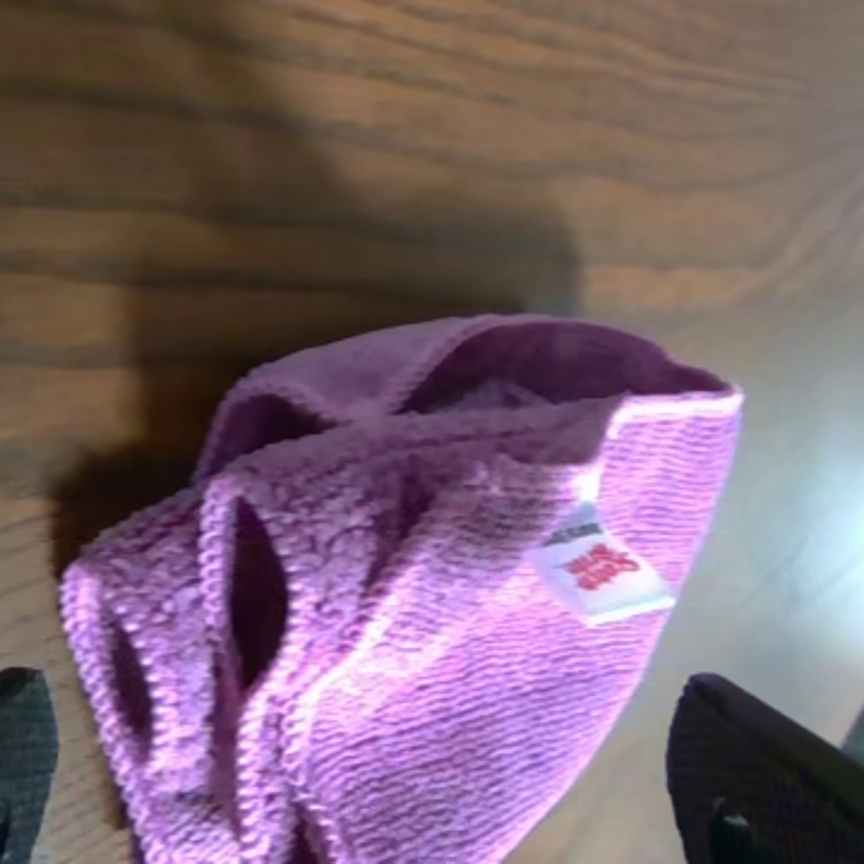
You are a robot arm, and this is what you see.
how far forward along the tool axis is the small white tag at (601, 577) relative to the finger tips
~0.036 metres
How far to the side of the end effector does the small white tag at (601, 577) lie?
right: 0.042 metres
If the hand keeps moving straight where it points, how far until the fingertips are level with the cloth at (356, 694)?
~0.028 metres
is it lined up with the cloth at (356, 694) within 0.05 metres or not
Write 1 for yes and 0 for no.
1
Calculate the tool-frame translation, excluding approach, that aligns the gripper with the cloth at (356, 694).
right: 0.001 metres, then down: 0.025 metres
